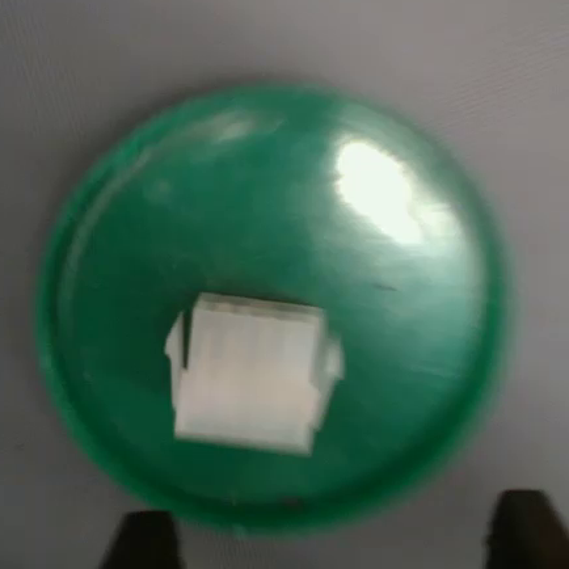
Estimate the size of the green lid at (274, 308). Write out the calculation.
True span ≈ 9.7 cm
Edges: (37, 308), (505, 308)
Apparent span = 505 − 37 = 468 px
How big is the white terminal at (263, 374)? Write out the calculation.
True span ≈ 3.3 cm
Edges: (170, 362), (334, 384)
Apparent span = √((334 − 170)² + (384 − 362)²) = 165 px
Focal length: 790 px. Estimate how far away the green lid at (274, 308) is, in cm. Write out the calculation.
Depth = focal length × true span ÷ apparent span = 790 × 9.7 ÷ 468 = 16.4 cm
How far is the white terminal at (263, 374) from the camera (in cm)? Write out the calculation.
Depth = focal length × true span ÷ apparent span = 790 × 3.3 ÷ 165 = 15.8 cm
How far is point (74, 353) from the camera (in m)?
0.17
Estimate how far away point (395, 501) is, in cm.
18.3
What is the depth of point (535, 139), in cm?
16.3
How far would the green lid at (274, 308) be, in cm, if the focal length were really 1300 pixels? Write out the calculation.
Depth = focal length × true span ÷ apparent span = 1300 × 9.7 ÷ 468 = 26.9 cm
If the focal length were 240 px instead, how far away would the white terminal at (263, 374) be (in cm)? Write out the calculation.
Depth = focal length × true span ÷ apparent span = 240 × 3.3 ÷ 165 = 4.8 cm
